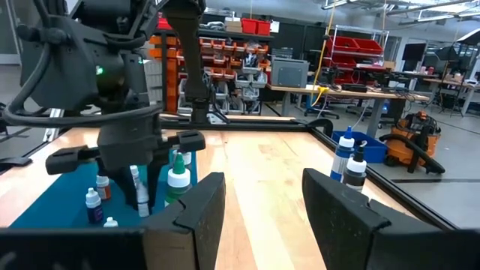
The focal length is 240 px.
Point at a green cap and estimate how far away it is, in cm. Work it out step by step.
Pixel: (178, 164)
Opposite edges: (178, 153), (178, 174)
Span in pixels = 174 - 153 = 21 px
Actual span ≈ 2.6 cm
Depth = focal length × actual span / span in pixels = 240 × 2.6 / 21 = 29.7 cm
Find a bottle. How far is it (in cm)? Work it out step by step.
Pixel: (92, 198)
Opposite edges: (90, 187), (97, 223)
Span in pixels = √((97 - 90)² + (223 - 187)²) = 37 px
Actual span ≈ 5.2 cm
Depth = focal length × actual span / span in pixels = 240 × 5.2 / 37 = 33.7 cm
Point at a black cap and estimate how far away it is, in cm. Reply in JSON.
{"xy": [358, 153], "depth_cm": 38.4}
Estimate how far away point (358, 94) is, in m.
2.391
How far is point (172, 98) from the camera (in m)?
2.683
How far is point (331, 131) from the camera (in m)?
0.829
